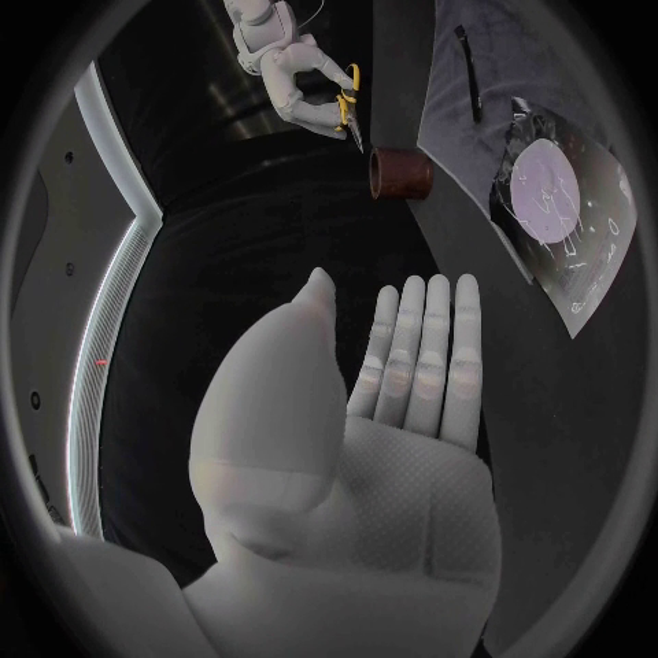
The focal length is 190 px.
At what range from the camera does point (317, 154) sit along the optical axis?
104.9cm

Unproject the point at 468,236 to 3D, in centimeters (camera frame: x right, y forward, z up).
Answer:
(21.0, 22.2, 11.5)

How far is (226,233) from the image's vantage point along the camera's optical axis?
95.9cm

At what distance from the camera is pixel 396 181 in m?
0.285

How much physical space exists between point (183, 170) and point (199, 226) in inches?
17.33

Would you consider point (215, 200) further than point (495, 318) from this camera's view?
Yes

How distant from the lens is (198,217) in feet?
3.559

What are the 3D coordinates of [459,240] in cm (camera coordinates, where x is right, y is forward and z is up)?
(21.0, 24.2, 11.7)

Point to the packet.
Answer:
[555,206]

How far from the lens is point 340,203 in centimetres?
91.2

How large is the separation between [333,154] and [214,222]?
88.6cm

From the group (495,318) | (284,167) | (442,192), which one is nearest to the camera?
(495,318)

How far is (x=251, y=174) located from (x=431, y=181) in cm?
134.9

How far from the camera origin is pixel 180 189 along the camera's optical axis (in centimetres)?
105.3

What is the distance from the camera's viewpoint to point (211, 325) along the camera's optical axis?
0.751 m

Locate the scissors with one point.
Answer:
(350, 107)

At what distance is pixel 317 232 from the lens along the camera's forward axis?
85.6 centimetres

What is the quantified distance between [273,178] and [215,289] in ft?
2.473

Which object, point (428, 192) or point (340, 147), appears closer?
point (428, 192)
